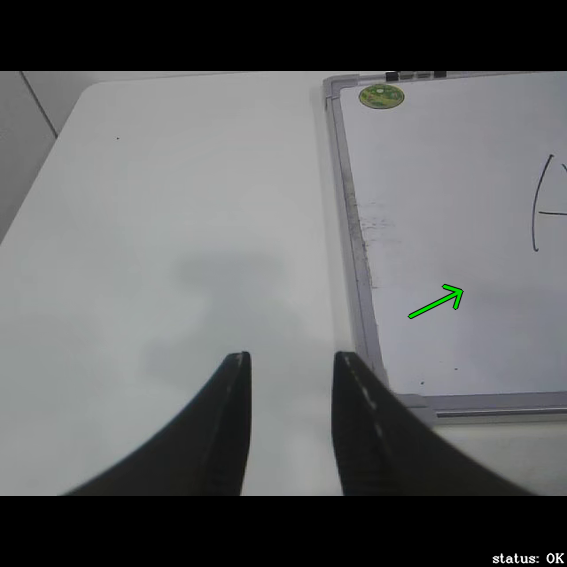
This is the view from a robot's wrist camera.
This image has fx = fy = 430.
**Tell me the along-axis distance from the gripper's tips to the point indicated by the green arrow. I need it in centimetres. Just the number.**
22.3

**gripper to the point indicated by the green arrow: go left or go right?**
right

